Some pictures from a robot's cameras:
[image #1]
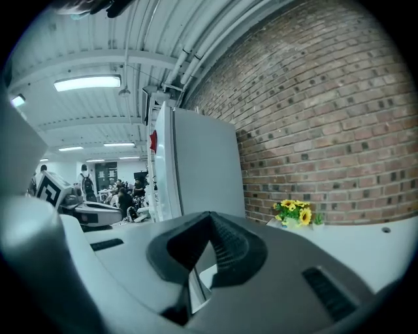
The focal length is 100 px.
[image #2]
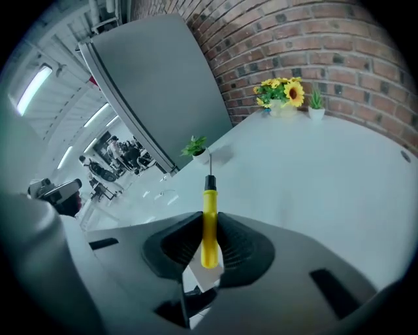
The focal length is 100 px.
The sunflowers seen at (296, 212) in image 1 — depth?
About 37.9 centimeters.
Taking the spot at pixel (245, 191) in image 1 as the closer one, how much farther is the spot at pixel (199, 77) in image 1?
About 44.6 centimeters.
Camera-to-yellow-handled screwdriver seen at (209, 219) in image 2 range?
About 10.3 centimeters.
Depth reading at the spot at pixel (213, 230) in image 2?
About 9.9 centimeters.
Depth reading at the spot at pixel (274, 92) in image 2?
About 27.8 centimeters.
